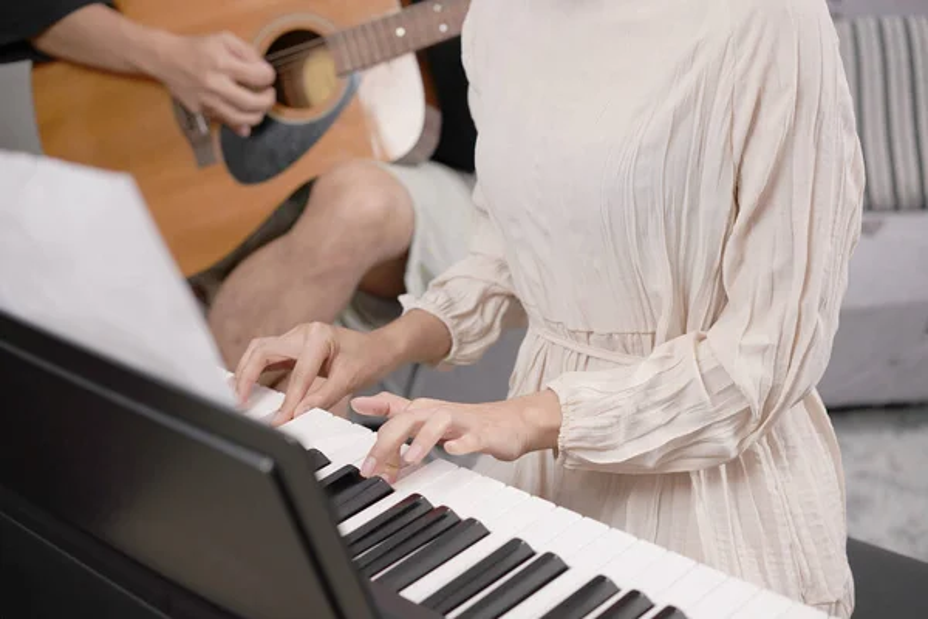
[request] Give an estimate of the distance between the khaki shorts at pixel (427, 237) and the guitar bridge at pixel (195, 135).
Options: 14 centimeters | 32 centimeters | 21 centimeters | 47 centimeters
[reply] 32 centimeters
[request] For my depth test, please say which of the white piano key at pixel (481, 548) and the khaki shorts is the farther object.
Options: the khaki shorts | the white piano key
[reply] the khaki shorts
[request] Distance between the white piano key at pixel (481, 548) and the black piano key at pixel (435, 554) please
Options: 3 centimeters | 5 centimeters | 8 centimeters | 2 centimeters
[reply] 3 centimeters
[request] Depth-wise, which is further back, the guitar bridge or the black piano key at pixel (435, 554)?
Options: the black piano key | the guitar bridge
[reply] the guitar bridge
